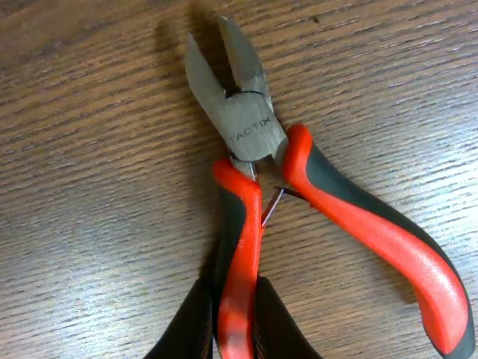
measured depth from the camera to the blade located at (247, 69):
7 cm
